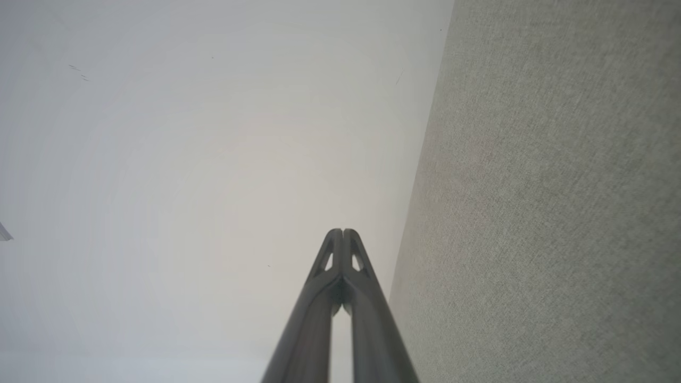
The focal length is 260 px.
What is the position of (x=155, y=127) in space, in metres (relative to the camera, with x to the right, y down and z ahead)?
(-0.336, -0.117, 0.475)

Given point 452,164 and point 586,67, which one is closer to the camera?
point 586,67

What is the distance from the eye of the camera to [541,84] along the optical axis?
0.15 meters

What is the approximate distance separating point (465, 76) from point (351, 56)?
27.3cm

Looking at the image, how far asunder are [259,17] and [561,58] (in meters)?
0.45

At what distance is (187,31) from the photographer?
426 millimetres

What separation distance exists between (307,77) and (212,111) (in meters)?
0.19

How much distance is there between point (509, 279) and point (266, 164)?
45.7 cm

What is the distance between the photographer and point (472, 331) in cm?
22.7

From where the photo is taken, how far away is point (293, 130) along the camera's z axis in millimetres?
511

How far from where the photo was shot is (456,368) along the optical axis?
25.8 centimetres

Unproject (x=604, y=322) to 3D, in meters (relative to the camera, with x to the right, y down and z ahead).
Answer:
(0.126, 0.062, 0.117)

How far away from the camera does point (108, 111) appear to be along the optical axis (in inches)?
17.92

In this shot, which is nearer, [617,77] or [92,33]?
[617,77]

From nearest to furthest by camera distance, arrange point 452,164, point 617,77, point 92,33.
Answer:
point 617,77, point 452,164, point 92,33

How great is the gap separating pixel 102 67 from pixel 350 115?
17.07 inches

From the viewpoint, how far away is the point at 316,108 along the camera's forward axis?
1.629ft

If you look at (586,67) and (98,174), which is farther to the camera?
(98,174)

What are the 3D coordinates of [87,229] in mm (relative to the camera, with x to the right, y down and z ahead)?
(-538, 82, 544)

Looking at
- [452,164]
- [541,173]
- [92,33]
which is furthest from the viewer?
[92,33]

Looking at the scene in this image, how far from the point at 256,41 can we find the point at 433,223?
413mm

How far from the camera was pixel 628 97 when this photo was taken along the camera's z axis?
106 millimetres

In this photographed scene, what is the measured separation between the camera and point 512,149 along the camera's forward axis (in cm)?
17.8
